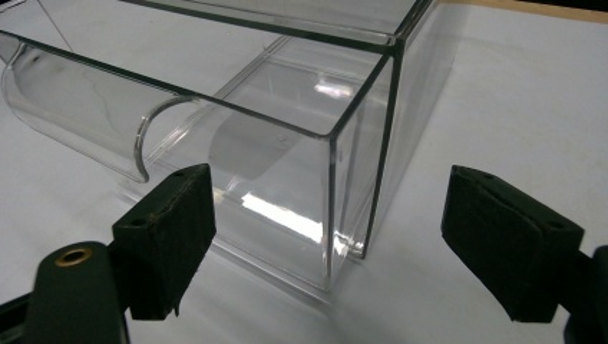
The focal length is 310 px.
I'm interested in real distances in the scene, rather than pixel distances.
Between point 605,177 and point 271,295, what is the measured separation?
195mm

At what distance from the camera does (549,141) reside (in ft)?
0.635

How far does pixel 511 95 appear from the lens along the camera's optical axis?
22.3 cm

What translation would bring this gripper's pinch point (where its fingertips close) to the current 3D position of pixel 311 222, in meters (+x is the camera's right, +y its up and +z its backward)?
(-0.004, -0.021, -0.055)

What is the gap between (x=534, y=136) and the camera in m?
0.197

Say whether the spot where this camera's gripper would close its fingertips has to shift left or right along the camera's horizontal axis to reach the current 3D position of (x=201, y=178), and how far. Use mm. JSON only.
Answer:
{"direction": "left", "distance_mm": 37}

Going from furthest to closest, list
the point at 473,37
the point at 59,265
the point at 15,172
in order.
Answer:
1. the point at 473,37
2. the point at 15,172
3. the point at 59,265

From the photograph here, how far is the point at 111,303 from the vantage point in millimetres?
50

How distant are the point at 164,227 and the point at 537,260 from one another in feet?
0.261

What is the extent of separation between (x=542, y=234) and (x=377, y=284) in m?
0.092

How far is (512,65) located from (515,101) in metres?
0.046

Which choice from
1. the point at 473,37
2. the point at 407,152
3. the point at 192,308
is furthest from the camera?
the point at 473,37

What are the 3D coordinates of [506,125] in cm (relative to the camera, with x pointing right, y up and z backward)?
(13.4, 3.0, -20.4)

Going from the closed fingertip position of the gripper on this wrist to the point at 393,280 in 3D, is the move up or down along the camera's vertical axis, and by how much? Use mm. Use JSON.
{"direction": "down", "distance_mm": 44}

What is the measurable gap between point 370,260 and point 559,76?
0.212 meters

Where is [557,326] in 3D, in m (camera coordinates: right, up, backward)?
(0.094, -0.058, -0.115)

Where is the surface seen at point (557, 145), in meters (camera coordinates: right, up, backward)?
(0.157, 0.016, -0.191)

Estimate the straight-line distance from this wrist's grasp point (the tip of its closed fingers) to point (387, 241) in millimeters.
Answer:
64

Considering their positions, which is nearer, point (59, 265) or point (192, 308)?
point (59, 265)

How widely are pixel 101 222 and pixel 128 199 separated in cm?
1.9

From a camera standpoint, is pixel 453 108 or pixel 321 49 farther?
pixel 321 49

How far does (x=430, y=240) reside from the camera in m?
0.157

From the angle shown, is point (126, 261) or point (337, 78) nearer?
point (126, 261)

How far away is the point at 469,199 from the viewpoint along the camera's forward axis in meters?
0.084

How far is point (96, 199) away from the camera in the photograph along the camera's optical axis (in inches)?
7.35

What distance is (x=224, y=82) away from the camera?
25.2 cm

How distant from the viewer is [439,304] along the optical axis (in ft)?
0.452
